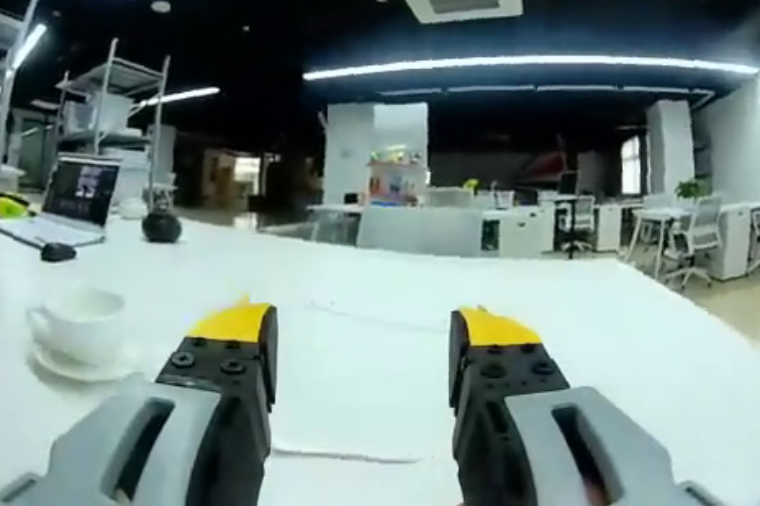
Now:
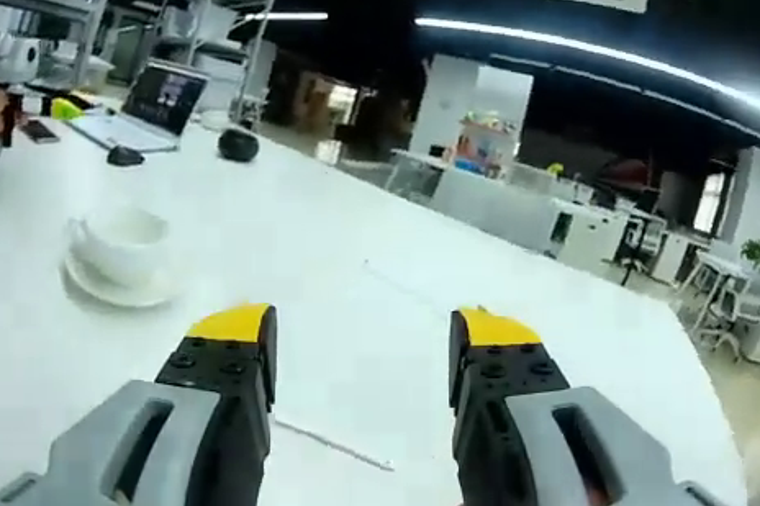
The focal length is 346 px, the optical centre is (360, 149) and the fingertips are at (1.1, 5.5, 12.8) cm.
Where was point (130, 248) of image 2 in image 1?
[94, 321]
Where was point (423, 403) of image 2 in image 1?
[410, 413]
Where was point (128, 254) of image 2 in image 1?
[93, 327]
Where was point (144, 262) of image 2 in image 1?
[110, 334]
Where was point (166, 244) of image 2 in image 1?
[125, 316]
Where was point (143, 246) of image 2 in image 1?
[106, 318]
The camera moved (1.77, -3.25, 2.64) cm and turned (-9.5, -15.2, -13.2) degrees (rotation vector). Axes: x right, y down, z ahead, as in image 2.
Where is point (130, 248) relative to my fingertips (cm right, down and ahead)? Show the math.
In image 1: (94, 321)
Lens distortion: too large to triangulate
Estimated depth: about 26.0 cm
Right of the camera: about -21.4 cm
Down from the camera: about 9.2 cm
From the fingertips = (right, down, depth) - fingertips = (-21.4, 9.2, 26.0) - (1.1, 5.5, 12.8) = (-22.5, 3.7, 13.2) cm
Is that point where the fingertips would close? no
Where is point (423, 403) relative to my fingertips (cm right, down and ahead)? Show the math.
In image 1: (410, 413)
Lens distortion: too large to triangulate
Estimated depth: about 27.0 cm
Right of the camera: about 6.2 cm
Down from the camera: about 25.2 cm
From the fingertips = (right, down, depth) - fingertips = (6.2, 25.2, 27.0) - (1.1, 5.5, 12.8) = (5.1, 19.7, 14.2) cm
Is that point where the fingertips would close? no
